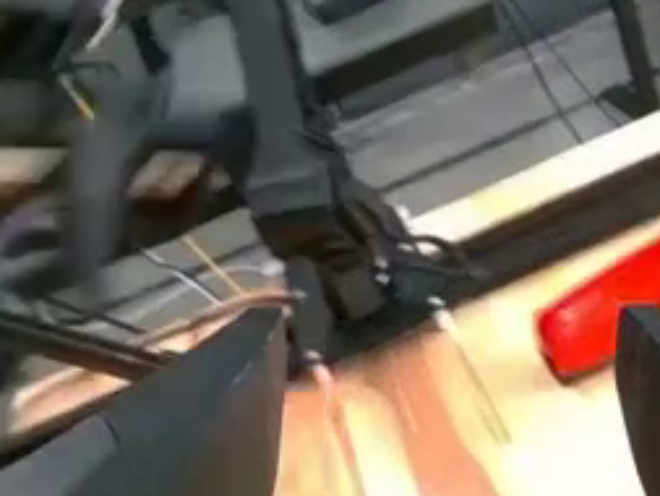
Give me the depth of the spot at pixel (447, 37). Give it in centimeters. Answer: 99.5 cm.
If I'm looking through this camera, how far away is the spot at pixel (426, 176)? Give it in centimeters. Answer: 305.7 cm.
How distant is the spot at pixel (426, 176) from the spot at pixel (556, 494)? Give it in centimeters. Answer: 261.2 cm.
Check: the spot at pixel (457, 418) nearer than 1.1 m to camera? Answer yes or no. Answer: Yes.
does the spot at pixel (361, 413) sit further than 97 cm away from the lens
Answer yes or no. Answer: No.
